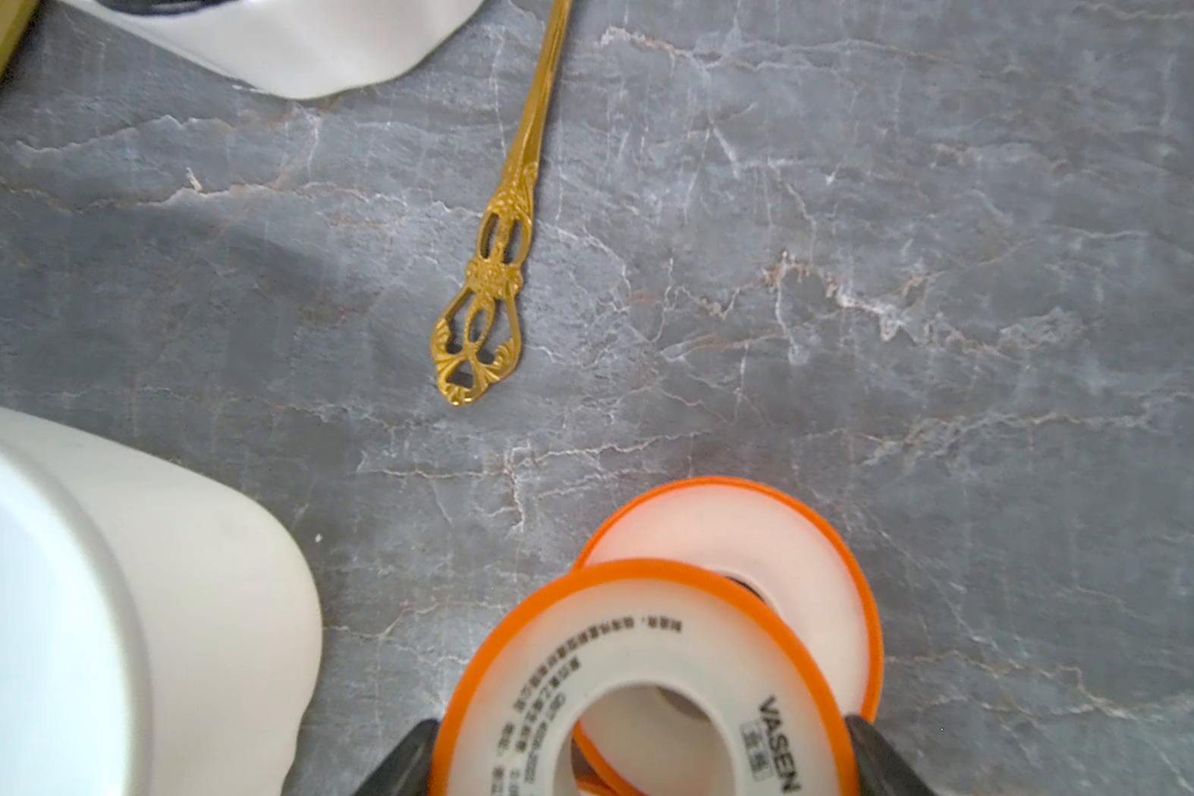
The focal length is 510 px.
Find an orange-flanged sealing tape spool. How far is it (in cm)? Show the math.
Pixel: (627, 624)
Opposite edges: (438, 735), (846, 735)
Size in the image = 846 − 438 = 408 px
Physical size ≈ 6.3 cm
Depth = focal length × physical size ÷ size in the image = 510 × 6.3 ÷ 408 = 7.9 cm
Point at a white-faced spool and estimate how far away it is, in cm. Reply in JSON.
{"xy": [728, 526], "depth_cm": 11.5}
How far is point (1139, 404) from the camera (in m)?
0.132
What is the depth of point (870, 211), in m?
0.139
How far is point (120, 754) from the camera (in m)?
0.077
